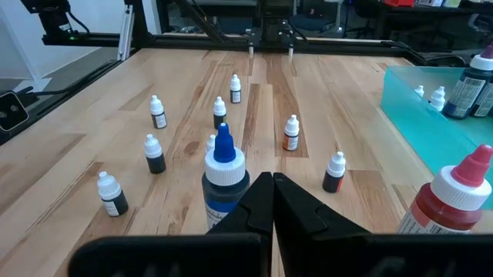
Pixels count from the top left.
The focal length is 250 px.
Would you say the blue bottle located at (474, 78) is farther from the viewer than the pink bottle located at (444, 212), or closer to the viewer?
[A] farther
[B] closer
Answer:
[A]
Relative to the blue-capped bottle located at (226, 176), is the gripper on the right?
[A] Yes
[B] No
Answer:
[A]
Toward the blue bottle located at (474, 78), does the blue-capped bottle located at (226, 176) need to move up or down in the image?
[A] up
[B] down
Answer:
[A]
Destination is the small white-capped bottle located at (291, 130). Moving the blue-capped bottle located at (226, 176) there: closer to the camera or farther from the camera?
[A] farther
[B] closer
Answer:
[A]
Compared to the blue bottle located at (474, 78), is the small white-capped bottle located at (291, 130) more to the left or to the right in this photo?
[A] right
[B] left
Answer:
[B]
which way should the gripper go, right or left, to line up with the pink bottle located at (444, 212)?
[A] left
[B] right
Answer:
[B]
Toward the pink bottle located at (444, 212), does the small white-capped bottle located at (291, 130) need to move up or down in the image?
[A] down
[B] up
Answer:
[A]
